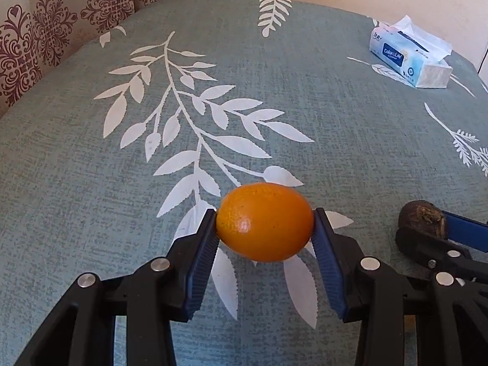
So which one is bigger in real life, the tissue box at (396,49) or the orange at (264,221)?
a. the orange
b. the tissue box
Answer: b.
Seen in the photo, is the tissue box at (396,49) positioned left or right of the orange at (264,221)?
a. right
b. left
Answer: a.
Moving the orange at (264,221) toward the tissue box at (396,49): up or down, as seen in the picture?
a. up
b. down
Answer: a.
